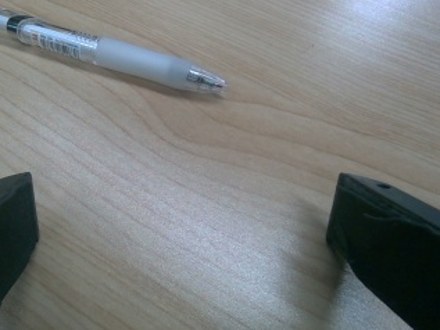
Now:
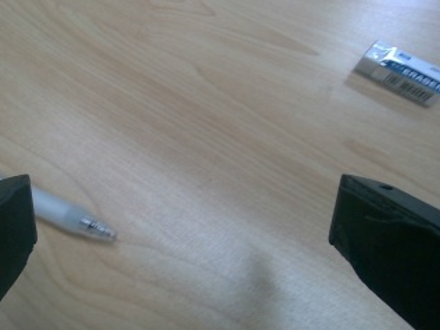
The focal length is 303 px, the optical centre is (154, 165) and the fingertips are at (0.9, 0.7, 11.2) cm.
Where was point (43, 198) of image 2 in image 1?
[141, 53]
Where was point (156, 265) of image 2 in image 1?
[273, 120]
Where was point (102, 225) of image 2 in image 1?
[213, 76]
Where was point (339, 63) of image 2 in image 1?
out of view
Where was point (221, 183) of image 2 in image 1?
[325, 49]
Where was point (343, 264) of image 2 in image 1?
out of view
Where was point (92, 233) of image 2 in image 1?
[200, 88]
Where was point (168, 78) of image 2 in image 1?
out of view
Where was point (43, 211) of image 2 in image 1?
[142, 67]
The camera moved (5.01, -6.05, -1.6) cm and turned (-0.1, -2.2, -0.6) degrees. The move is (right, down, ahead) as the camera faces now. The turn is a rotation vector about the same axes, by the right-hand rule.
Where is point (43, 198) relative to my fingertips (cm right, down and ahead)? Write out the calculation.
Same point in image 1: (141, 53)
Lens distortion: small
Without the rotation = (141, 53) rotated by (0.1, 2.2, 0.6) degrees = (154, 52)
Disparity in y = 52 - 198 = -146 px
Pixels from centre = 52 - 165 = -113 px
Depth = (focal length × move down - pixels from centre × move ahead) / disparity = (303 × (-6.05) - (-113) × (-1.6)) / (-146) = (-1833.15 - 180.8) / (-146) = -2013.95 / (-146) = 13.8 cm
Right of the camera = (x - centre x) × depth / focal length = (43 - 154) × 13.8 / 303 = -5.1 cm
Down from the camera = (y - centre y) × depth / focal length = (198 - 165) × 13.8 / 303 = 1.5 cm
Offset = (right, down, depth) - fingertips = (-5.1, 1.5, 13.8) - (0.9, 0.7, 11.2) = (-6.0, 0.8, 2.6) cm
Would the fingertips close on that exact spot? no
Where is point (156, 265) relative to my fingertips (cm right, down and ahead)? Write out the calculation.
Same point in image 1: (273, 120)
Lens distortion: small
Without the rotation = (273, 120) rotated by (0.1, 2.2, 0.6) degrees = (287, 120)
Disparity in y = 120 - 265 = -145 px
Pixels from centre = 120 - 165 = -45 px
Depth = (focal length × move down - pixels from centre × move ahead) / disparity = (303 × (-6.05) - (-45) × (-1.6)) / (-145) = (-1833.15 - 72) / (-145) = -1905.15 / (-145) = 13.1 cm
Right of the camera = (x - centre x) × depth / focal length = (156 - 154) × 13.1 / 303 = 0.1 cm
Down from the camera = (y - centre y) × depth / focal length = (265 - 165) × 13.1 / 303 = 4.3 cm
Offset = (right, down, depth) - fingertips = (0.1, 4.3, 13.1) - (0.9, 0.7, 11.2) = (-0.8, 3.6, 1.9) cm
Would the fingertips close on that exact spot? no
